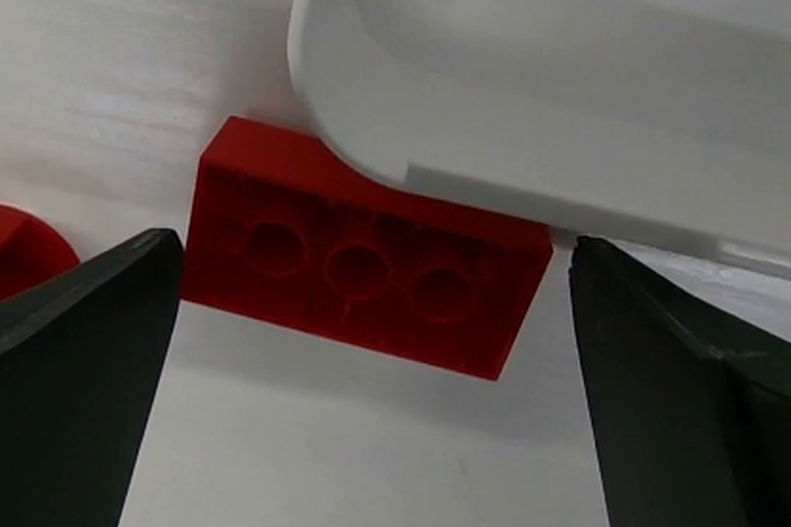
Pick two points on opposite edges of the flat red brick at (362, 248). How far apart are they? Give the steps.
True size ≈ 6.3 cm
Endpoints: (194, 203), (535, 294)
Size in the image = √((535 - 194)² + (294 - 203)²) = 353 px
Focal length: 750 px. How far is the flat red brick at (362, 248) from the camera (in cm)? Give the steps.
Depth = focal length · true size / size in the image = 750 · 6.3 / 353 = 13.4 cm
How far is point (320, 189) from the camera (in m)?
0.129
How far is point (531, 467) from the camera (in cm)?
18.4
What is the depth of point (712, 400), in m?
0.079
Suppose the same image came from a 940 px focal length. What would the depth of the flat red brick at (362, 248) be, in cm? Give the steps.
Depth = focal length · true size / size in the image = 940 · 6.3 / 353 = 16.8 cm
